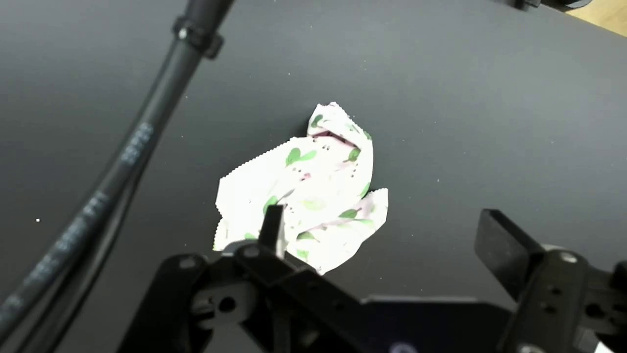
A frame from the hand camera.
| pixel (x=511, y=161) behind pixel (x=119, y=324) (depth) | 6.5 cm. |
| camera range to pixel (x=468, y=142) | 35.8 cm. |
| range to pixel (x=572, y=225) | 40.8 cm. |
| pixel (x=388, y=154) distance from viewpoint | 34.0 cm. |
